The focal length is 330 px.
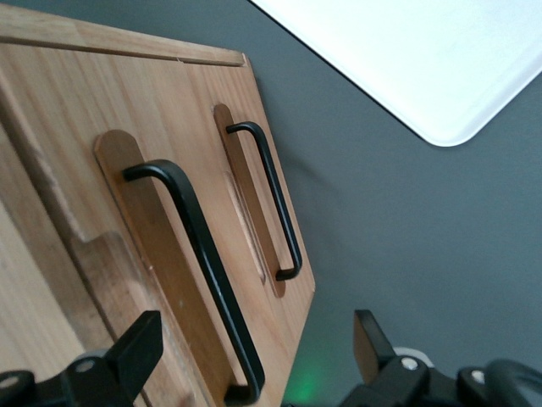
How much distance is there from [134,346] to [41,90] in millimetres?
119

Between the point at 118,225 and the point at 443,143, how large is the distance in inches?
13.57

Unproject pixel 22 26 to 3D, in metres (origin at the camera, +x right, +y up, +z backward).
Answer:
(-0.113, 0.079, -0.145)

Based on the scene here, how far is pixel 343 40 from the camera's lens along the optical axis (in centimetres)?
36.4

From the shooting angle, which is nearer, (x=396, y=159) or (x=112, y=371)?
(x=112, y=371)

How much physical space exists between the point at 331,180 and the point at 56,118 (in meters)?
0.331

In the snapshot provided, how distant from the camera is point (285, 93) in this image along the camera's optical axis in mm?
407

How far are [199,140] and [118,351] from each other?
183 mm

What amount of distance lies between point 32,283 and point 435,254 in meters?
0.423

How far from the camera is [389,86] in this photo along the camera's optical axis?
36.6cm

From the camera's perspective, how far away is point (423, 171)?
1.281 ft

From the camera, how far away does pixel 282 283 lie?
14.11 inches

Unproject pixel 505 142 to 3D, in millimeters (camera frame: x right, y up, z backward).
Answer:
(252, 68, -354)

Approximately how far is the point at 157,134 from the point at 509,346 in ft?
1.674

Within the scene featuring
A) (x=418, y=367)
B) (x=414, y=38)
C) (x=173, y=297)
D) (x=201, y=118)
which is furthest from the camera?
(x=414, y=38)

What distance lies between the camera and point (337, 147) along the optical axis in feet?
1.350

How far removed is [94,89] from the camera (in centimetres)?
17.2

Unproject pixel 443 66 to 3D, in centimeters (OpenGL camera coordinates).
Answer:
(17.9, 14.6, -34.4)

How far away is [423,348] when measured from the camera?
1.566 feet

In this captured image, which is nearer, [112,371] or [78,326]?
[112,371]

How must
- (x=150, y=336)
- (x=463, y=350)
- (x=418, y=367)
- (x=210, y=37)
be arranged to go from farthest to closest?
(x=463, y=350) > (x=210, y=37) > (x=150, y=336) > (x=418, y=367)

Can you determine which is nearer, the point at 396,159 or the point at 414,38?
the point at 414,38

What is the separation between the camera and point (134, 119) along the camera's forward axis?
195 mm
